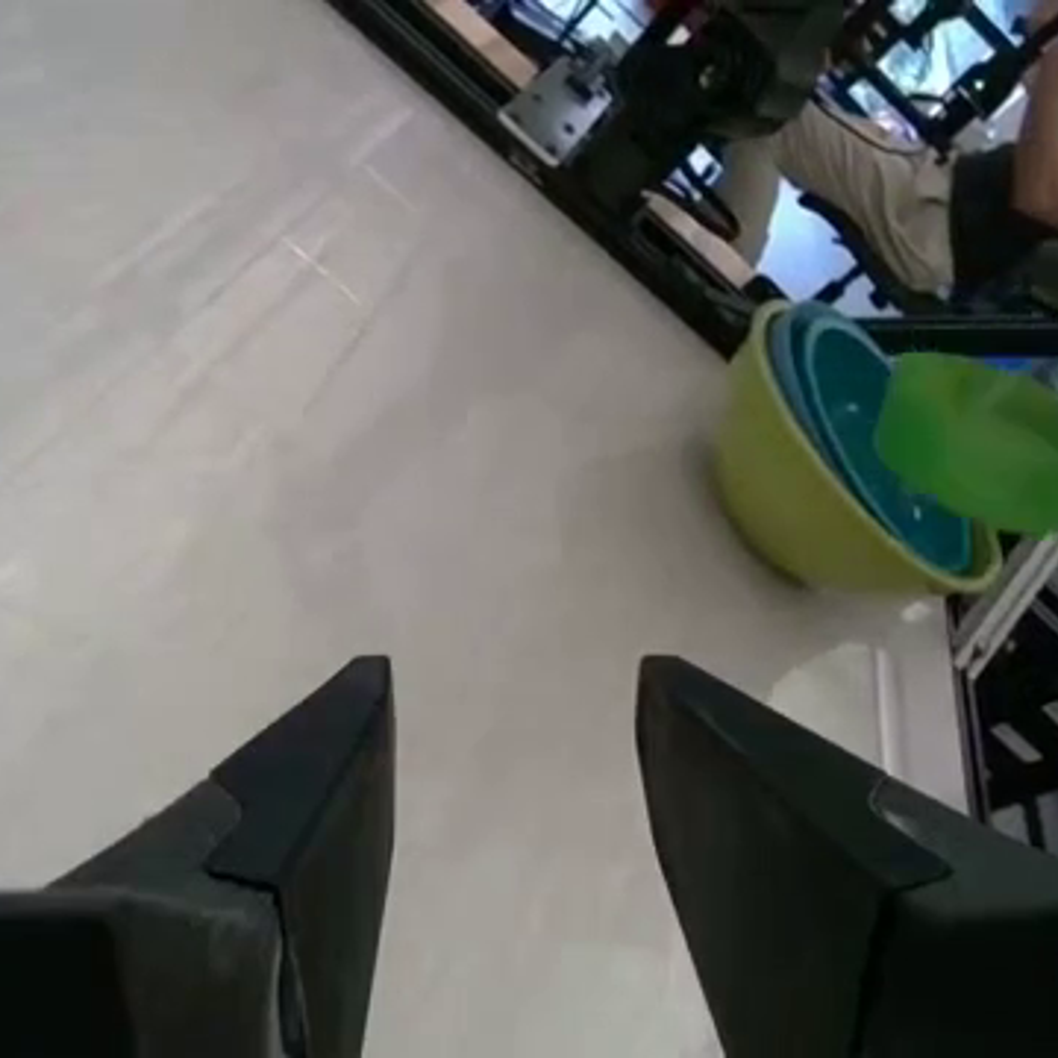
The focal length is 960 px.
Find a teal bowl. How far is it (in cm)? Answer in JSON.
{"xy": [847, 368], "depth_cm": 52.4}
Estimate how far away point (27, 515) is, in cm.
28.9
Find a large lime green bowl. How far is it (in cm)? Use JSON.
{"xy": [809, 527], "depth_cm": 47.1}
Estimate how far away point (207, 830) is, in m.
0.07
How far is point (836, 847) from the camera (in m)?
0.06
